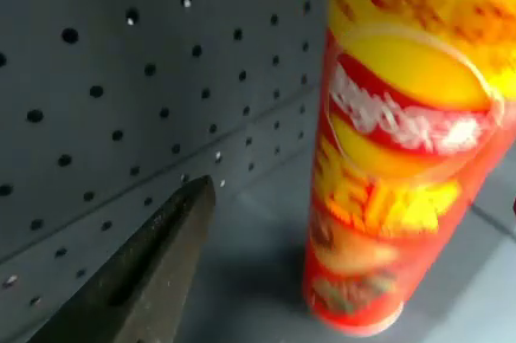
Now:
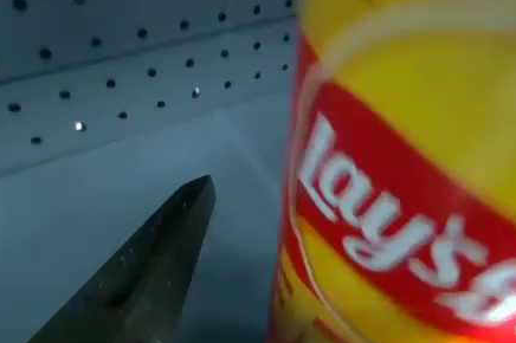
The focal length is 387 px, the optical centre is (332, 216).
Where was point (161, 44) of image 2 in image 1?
[192, 158]
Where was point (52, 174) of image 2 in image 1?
hidden
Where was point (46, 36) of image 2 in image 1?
[86, 186]
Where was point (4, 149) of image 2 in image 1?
[50, 299]
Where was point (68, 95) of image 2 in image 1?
[106, 230]
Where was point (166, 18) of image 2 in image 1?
[195, 134]
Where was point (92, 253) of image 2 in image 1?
out of view
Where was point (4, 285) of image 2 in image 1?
out of view
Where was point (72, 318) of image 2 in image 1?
on the gripper
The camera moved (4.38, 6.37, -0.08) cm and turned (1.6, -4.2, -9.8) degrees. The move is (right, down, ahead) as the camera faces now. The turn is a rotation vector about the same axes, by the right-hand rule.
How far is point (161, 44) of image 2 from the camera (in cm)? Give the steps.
Match in image 1: (192, 158)
Lens distortion: small
Without the rotation = (192, 158) rotated by (-1.6, 4.2, 9.8) degrees = (234, 150)
Parallax in y = 150 − 44 = 106 px
Pixels from centre = 150 − 216 = -66 px
Depth = (focal length × move down − pixels from centre × move ahead) ÷ parallax = (387 × 6.37 − (-66) × (-0.08)) ÷ 106 = (2465.19 − 5.28) ÷ 106 = 2459.91 ÷ 106 = 23.2 cm
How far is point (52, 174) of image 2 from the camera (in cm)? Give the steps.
Match in image 1: hidden, so can't triangulate
Depth ≈ 21.6 cm
